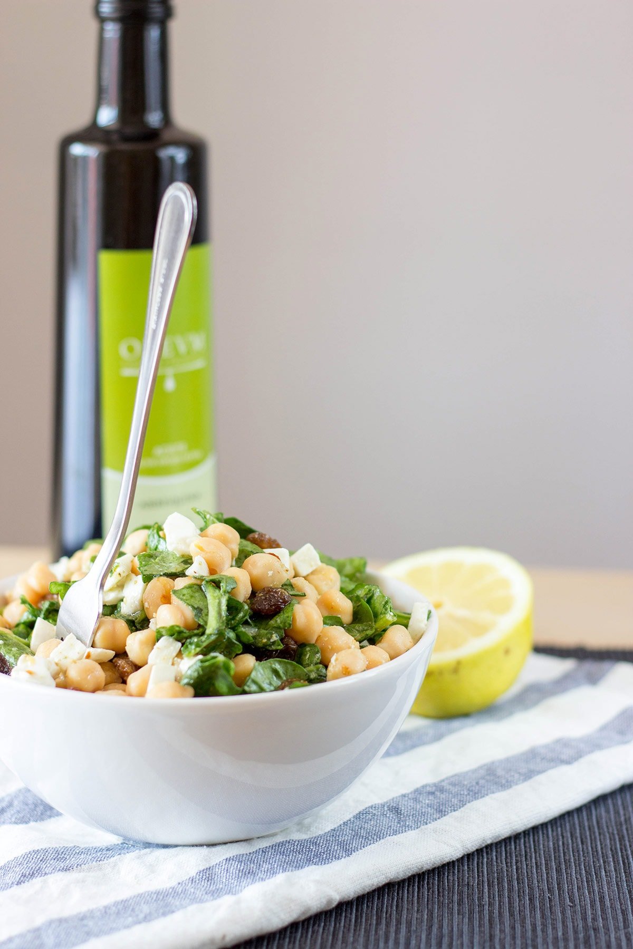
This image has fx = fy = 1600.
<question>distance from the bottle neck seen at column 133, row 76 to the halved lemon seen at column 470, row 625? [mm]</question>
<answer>277 mm</answer>
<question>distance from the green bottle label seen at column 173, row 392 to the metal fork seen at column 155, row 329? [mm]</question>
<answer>182 mm</answer>
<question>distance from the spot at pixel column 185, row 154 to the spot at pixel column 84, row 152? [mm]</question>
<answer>44 mm</answer>
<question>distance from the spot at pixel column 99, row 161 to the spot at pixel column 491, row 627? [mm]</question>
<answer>261 mm</answer>
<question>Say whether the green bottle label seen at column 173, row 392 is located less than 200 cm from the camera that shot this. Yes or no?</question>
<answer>Yes</answer>
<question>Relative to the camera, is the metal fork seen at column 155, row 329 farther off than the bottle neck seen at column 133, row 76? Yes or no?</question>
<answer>No</answer>
